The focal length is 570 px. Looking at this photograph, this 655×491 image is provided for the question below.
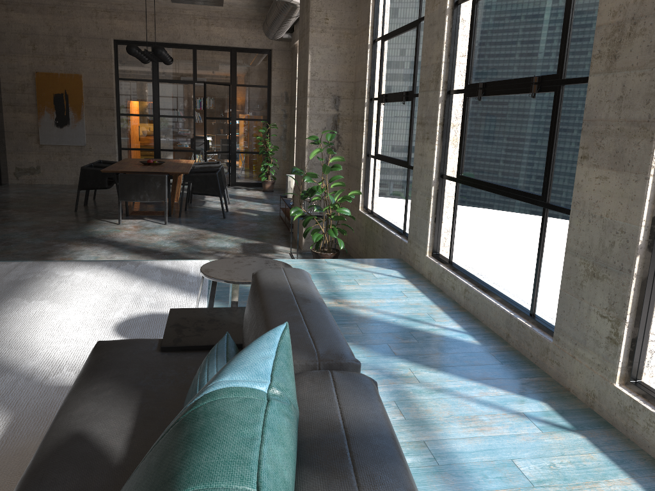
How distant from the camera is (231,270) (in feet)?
8.90

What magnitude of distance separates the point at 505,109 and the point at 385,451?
2.91 m

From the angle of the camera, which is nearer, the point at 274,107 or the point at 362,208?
the point at 362,208

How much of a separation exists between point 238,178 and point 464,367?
36.4 feet

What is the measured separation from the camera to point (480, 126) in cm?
374

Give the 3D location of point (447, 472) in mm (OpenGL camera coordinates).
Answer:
(426, -806, -2016)

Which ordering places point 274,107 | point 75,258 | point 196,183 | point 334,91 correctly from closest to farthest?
point 75,258
point 334,91
point 196,183
point 274,107

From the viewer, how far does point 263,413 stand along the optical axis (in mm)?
835

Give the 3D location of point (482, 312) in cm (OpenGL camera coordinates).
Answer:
(97, -42, -355)

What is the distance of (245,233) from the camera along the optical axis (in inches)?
321

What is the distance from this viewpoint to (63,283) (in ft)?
13.0

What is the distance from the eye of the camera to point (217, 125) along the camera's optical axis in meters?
12.7

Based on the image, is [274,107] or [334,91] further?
[274,107]

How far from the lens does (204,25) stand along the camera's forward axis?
12277 millimetres

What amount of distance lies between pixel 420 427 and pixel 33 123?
484 inches

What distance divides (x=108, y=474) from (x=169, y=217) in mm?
8135

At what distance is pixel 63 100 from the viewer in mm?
12065

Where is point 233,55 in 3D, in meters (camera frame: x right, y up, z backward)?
(-2.11, 4.27, -12.72)

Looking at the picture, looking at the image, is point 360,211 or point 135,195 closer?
point 360,211

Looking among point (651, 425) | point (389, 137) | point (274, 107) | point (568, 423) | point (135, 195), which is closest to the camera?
point (651, 425)

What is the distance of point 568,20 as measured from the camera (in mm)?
2786

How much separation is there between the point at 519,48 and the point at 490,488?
2.43 metres

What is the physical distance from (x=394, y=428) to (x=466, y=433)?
29cm
